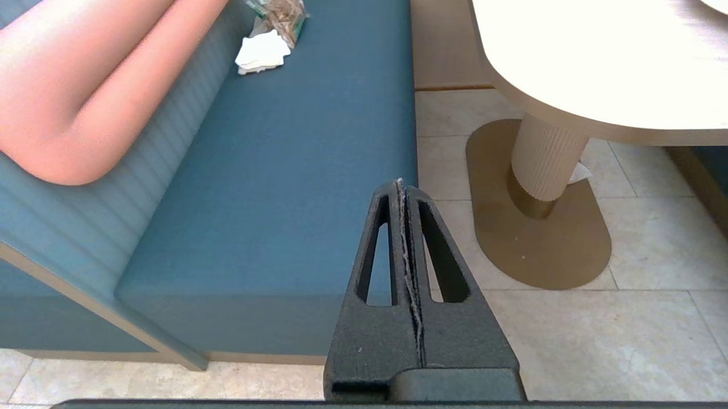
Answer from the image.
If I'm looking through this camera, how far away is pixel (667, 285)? Its depth is about 0.940 m.
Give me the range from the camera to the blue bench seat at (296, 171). Its depth is about 0.704 m.
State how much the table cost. Can't tell from the photo.
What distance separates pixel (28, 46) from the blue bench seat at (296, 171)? I'd say 0.401 m.
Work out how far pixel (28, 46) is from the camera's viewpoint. It's about 0.447 m away.
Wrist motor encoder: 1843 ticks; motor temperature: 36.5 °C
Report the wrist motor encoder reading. The wrist motor encoder reads 1843 ticks.
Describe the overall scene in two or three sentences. A black two-fingered gripper points toward a blue upholstered bench beside a table with a rounded top and a ribbed pedestal on a tiled floor. White crumpled material and a clear bag with something brown inside lie at the far end of the bench. A smooth, pinkish-tan, limb-like shape is at the upper left.
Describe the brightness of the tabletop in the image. Very bright, partly overexposed.
